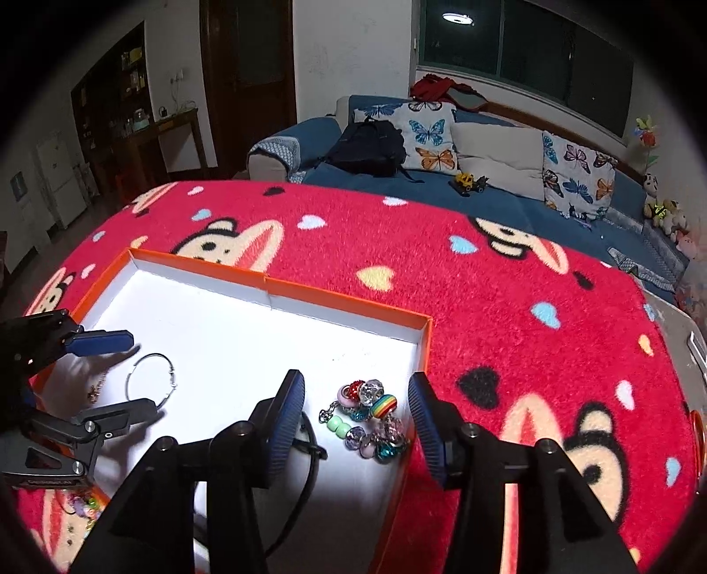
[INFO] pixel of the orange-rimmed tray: [345, 305]
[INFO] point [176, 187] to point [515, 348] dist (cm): 58.4
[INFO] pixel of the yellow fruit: can't see any yellow fruit
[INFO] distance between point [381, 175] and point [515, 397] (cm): 122.5
